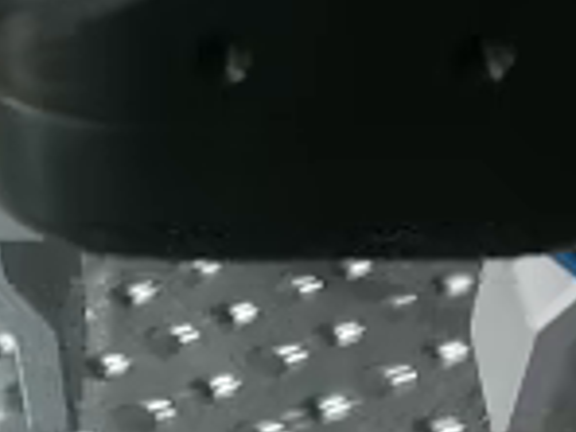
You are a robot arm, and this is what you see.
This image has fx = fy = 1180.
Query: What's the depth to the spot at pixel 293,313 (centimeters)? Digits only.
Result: 22.7
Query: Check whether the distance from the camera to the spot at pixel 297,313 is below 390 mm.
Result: Yep
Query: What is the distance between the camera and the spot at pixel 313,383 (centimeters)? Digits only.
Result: 21.3
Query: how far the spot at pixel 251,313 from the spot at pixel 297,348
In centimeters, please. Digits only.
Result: 1.2
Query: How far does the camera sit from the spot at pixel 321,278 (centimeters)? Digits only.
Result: 23.5
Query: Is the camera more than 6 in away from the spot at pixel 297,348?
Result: Yep
